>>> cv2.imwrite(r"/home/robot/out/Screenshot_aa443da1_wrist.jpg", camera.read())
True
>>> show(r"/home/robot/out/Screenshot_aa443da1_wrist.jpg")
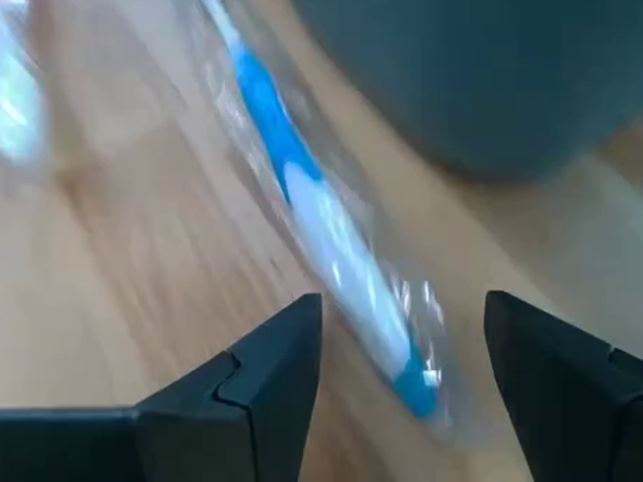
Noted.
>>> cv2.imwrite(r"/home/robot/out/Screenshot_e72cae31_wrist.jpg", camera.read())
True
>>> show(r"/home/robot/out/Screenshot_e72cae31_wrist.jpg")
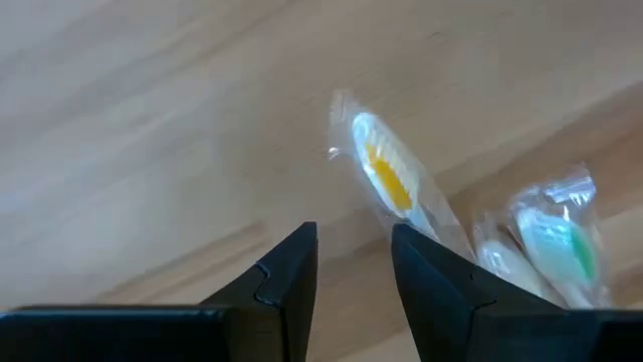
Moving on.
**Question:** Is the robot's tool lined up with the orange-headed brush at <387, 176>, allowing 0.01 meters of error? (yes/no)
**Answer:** No.

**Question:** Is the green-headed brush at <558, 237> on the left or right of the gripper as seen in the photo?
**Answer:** right

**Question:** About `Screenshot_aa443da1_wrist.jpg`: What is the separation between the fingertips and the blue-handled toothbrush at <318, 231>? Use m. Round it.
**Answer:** 0.03

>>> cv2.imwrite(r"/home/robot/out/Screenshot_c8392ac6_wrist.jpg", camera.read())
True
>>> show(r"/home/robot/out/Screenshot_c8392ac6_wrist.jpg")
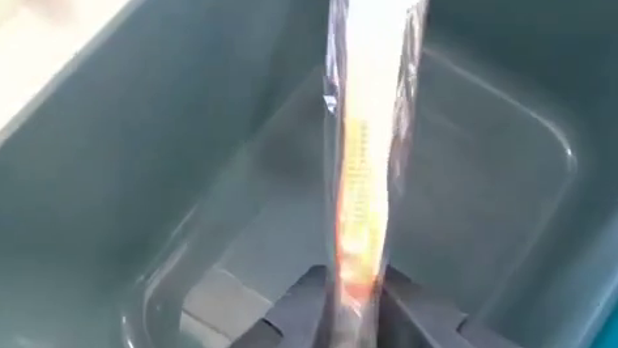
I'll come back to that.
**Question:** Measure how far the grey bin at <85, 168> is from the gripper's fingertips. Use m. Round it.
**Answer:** 0.08

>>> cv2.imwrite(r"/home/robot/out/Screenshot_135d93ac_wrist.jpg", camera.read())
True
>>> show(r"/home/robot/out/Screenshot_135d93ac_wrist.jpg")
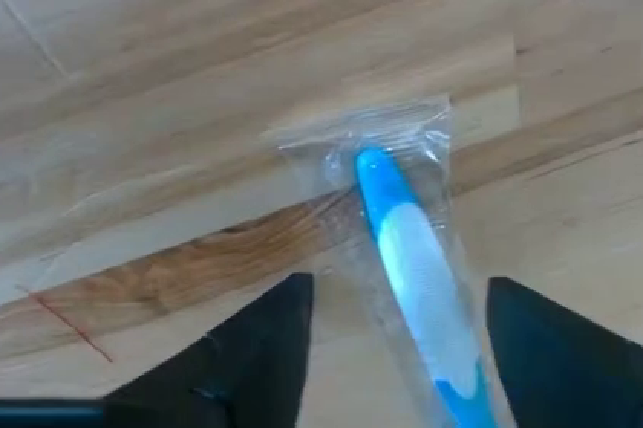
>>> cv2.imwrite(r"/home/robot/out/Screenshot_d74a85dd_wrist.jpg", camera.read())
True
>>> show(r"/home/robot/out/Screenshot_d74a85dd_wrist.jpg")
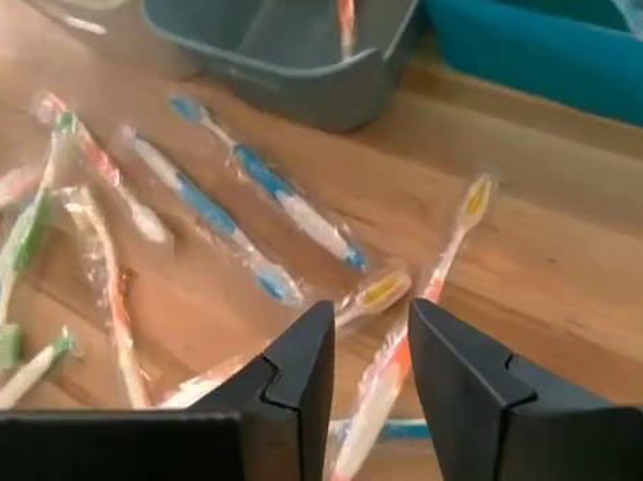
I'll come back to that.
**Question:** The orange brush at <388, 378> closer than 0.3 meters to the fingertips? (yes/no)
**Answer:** Yes.

